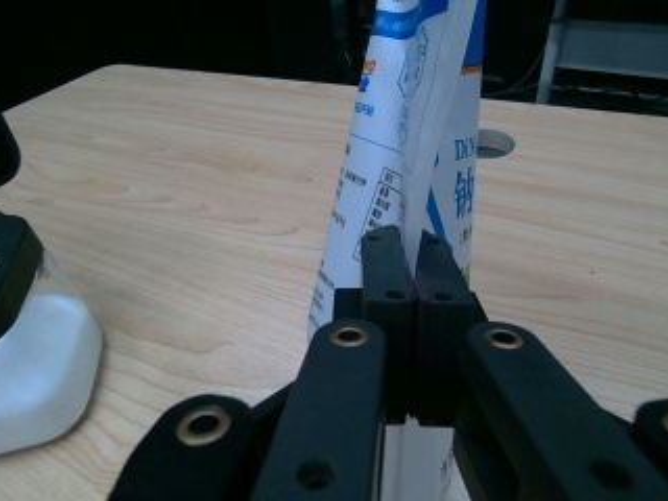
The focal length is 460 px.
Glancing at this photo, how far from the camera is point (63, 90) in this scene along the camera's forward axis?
1.950 ft

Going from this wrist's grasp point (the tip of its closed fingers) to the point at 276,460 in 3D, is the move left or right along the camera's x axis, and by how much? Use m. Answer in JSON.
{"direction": "left", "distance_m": 0.022}

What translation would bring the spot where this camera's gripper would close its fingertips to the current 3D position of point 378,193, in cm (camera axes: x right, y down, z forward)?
(-0.4, -2.2, 1.2)

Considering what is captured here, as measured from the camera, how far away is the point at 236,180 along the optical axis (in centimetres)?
37.1

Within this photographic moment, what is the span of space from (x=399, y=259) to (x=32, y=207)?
15.41 inches

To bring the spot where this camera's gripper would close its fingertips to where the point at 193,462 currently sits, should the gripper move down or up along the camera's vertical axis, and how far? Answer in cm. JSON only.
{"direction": "down", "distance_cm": 1.8}

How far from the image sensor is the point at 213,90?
1.728 feet

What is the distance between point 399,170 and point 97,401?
0.200 metres

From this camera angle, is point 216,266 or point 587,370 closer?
point 587,370

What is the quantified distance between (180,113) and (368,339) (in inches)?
18.82

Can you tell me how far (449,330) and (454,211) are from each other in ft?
0.171

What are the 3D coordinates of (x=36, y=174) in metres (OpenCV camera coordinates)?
(-0.270, -0.069, 0.428)

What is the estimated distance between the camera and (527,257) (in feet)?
0.861

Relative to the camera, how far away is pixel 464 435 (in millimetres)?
75

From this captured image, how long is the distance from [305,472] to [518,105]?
0.428m

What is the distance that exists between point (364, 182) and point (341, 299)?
4.7 centimetres

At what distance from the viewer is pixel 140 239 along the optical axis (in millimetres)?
330

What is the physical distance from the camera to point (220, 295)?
0.275 m

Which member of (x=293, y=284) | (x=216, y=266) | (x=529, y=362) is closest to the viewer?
(x=529, y=362)

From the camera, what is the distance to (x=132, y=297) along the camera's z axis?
0.934 ft

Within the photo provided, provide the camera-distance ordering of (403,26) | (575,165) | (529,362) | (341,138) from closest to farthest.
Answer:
(529,362) → (403,26) → (575,165) → (341,138)

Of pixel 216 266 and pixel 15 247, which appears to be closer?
pixel 15 247

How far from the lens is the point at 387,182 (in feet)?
0.397

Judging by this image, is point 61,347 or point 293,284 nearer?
point 61,347

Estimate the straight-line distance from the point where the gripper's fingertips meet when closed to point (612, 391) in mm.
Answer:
147

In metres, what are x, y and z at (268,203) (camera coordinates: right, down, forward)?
(-0.048, -0.035, 0.341)

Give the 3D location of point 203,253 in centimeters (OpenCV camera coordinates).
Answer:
(-8.6, 0.2, 30.7)
